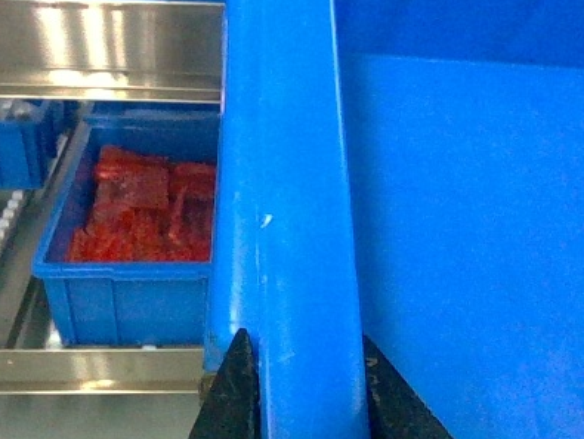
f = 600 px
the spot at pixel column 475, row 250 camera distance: 28.2 cm
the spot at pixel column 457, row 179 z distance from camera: 29.3 cm
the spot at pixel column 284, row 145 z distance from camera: 10.0 cm
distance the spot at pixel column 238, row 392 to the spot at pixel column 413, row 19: 26.6 cm
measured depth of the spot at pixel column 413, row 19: 30.6 cm
